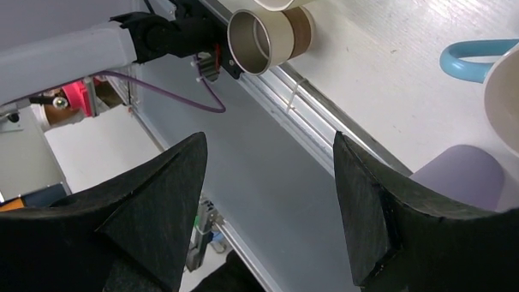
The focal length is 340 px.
Operator: If you covered the half of the photo that does show the light blue mug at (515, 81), which half would stay visible, left or right?
1. right
2. left
Robot: 2
Operator: After a vertical flip of this frame, where would the light blue mug appear: left or right?
1. right
2. left
Robot: 1
